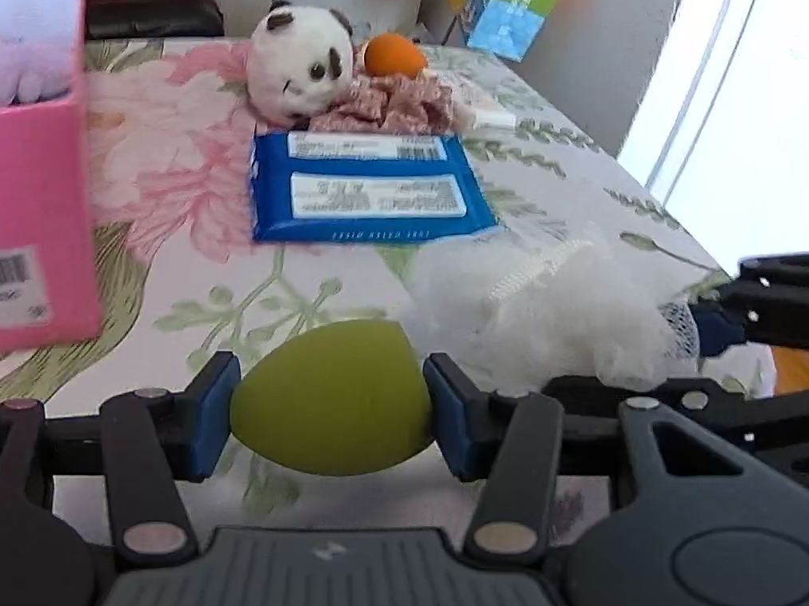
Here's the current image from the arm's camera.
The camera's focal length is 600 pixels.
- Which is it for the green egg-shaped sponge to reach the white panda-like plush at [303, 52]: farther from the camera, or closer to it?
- Farther.
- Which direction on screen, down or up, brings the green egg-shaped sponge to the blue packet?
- Up.
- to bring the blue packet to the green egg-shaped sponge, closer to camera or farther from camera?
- Closer.
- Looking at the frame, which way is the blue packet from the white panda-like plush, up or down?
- Down.
